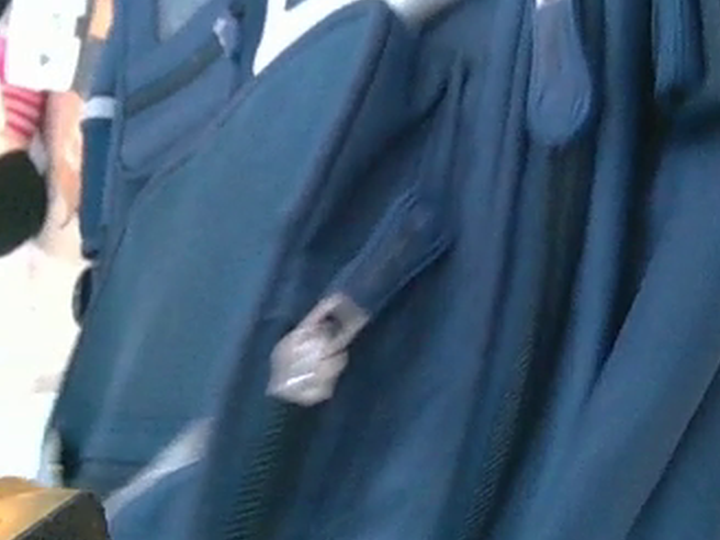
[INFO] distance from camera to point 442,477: 0.16 m
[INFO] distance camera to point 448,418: 0.16 m
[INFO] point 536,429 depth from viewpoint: 0.16 m
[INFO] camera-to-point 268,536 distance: 0.18 m
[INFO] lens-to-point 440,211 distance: 0.17 m
